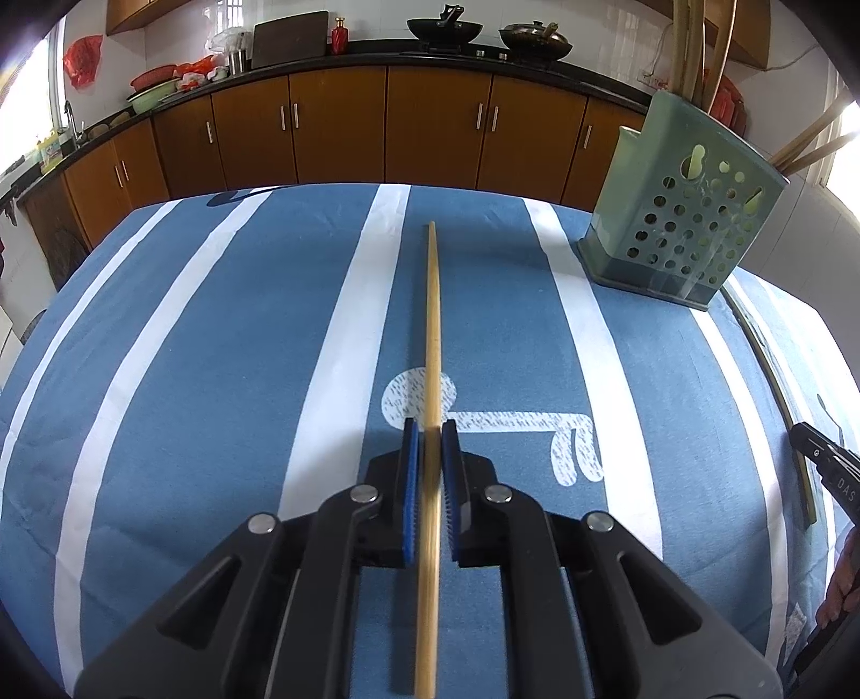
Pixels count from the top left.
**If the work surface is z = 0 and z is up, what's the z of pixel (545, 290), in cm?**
0.0 cm

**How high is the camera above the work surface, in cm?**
12.2 cm

